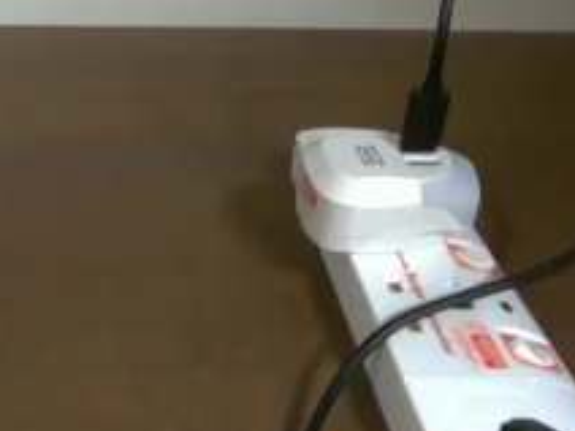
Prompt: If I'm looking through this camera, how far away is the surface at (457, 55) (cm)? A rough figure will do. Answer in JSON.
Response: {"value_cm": 64}

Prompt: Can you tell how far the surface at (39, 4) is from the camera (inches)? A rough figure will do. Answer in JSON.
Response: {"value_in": 23}

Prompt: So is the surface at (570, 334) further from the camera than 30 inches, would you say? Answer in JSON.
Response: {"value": false}

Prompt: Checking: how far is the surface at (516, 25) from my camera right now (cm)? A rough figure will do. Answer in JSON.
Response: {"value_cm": 69}

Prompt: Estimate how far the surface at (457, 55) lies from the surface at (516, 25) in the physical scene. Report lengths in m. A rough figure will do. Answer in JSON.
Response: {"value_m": 0.07}

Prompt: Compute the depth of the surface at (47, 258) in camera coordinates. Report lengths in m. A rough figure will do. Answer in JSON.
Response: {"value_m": 0.39}

